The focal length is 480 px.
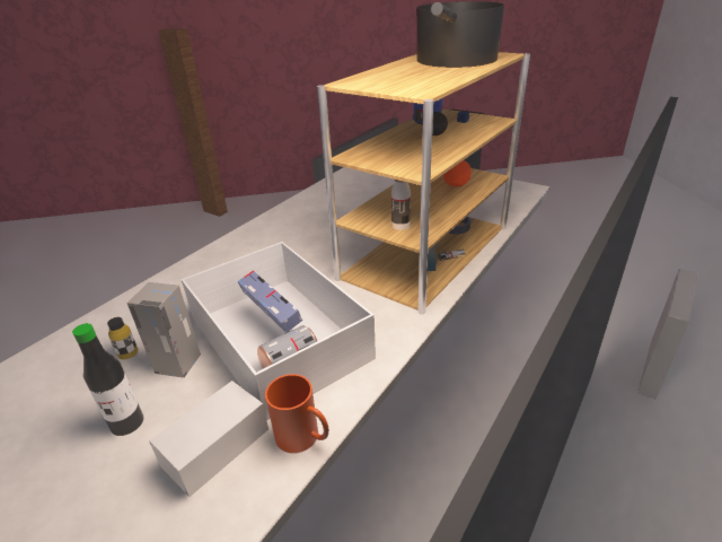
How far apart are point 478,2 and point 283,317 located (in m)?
0.89

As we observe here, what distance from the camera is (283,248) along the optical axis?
1.21 meters

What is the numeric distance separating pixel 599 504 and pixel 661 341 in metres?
0.63

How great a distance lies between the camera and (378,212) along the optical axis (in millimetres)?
1214

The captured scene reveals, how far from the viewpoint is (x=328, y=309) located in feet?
3.66

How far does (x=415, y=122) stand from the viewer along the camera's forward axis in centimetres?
129.7

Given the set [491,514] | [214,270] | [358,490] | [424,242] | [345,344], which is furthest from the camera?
[358,490]

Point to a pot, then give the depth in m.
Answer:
(458,34), 1.055 m

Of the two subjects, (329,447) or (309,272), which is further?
(309,272)

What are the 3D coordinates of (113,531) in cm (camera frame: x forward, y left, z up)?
(73.4, 37.9, -39.8)

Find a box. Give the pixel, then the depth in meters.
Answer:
(210,437), 0.784 meters

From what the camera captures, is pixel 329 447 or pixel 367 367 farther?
pixel 367 367

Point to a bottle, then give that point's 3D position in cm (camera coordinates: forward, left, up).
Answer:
[107, 384], at (81.5, 43.0, -19.3)

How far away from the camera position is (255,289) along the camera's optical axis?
1.06 m

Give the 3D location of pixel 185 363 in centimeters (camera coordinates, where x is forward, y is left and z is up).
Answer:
(99.6, 36.4, -19.1)

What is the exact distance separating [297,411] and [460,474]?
3.577ft

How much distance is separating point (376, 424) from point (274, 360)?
1.02 meters

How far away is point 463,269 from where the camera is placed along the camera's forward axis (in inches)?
50.59

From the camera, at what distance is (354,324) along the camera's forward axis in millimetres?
930

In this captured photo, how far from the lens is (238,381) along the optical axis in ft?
3.19
